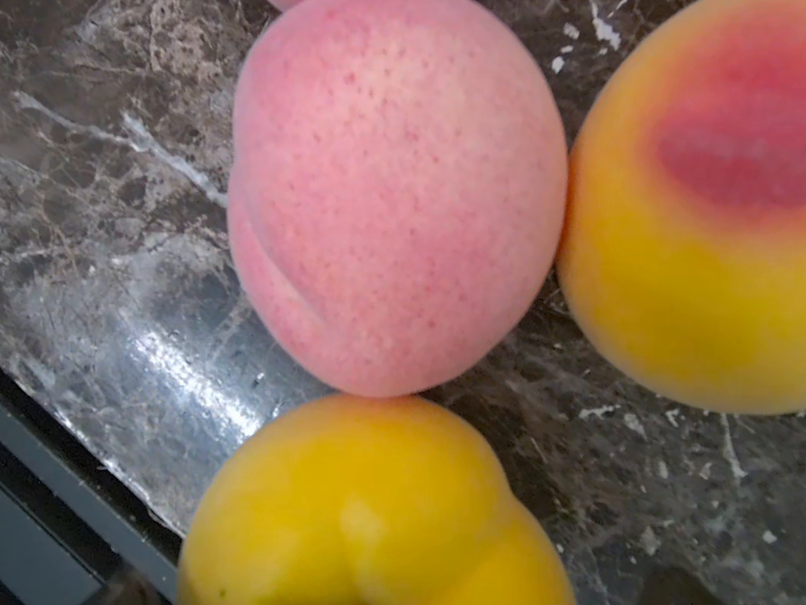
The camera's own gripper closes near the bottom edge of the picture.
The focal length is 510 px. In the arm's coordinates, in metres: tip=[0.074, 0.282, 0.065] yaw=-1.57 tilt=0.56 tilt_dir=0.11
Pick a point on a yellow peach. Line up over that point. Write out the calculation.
Yellow peach: pixel (364, 509)
Going straight down, the gripper lands at: (401, 596)
Error right in the picture ≈ -0.005 m
Error up in the picture ≈ 0.017 m
Picture right, in the arm's axes = (cos(yaw), sin(yaw)) = (cos(-1.57), sin(-1.57)) = (0.001, -1.000)
Picture up, in the arm's axes = (-sin(yaw), cos(yaw)) = (1.000, 0.001)
Move = error right × picture right + error up × picture up = -0.005 × (0.001, -1.000) + 0.017 × (1.000, 0.001) = (0.017, 0.005) m
Target = tip + move = (0.074, 0.282) + (0.017, 0.005) = (0.091, 0.287) m
Distance to move = √(0.017² + 0.005²) = 0.018 m
Lined up before the move (within 0.02 m)? 0.018 < 0.02, so yes
